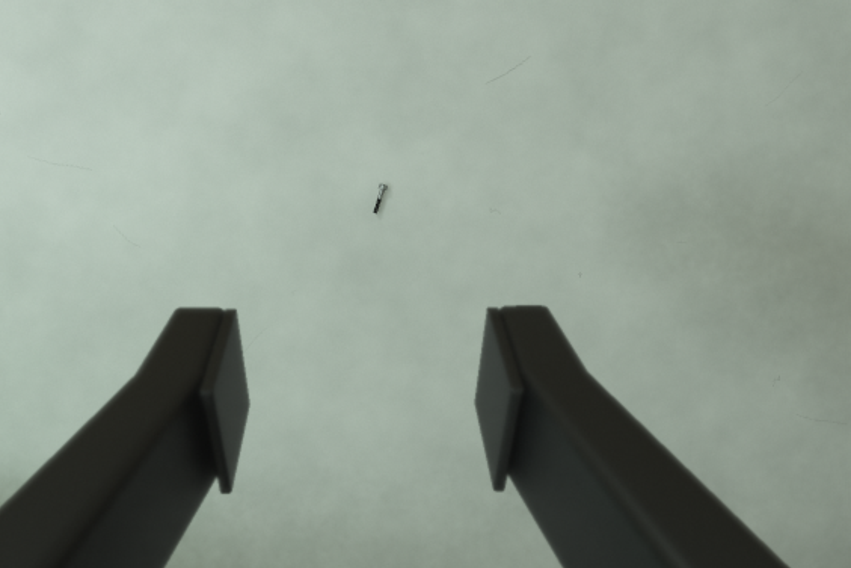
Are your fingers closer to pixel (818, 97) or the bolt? bolt
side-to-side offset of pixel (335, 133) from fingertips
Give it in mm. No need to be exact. 16 left
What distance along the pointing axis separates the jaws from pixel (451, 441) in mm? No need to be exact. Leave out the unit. 191
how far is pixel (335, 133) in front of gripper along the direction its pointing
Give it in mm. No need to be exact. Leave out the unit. 267
